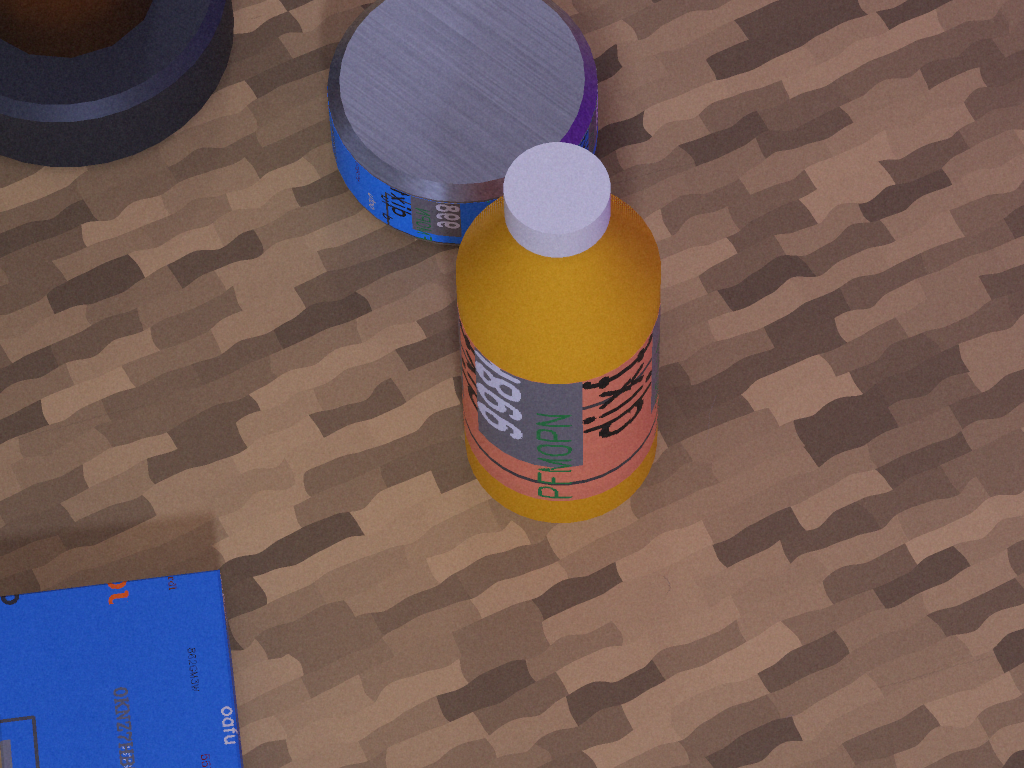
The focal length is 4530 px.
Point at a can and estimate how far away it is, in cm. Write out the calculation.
Pixel: (453, 104)
Opposite edges: (330, 123), (597, 123)
Apparent span = 597 − 330 = 267 px
Physical span ≈ 8.3 cm
Distance from the camera = focal length × physical span ÷ apparent span = 4530 × 8.3 ÷ 267 = 140.8 cm
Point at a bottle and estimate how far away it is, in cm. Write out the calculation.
Pixel: (559, 340)
Opposite edges: (459, 332), (659, 332)
Apparent span = 659 − 459 = 200 px
Physical span ≈ 5.8 cm
Distance from the camera = focal length × physical span ÷ apparent span = 4530 × 5.8 ÷ 200 = 131.4 cm
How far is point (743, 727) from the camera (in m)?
1.349
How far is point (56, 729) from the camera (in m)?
1.321
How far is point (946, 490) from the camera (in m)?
1.386
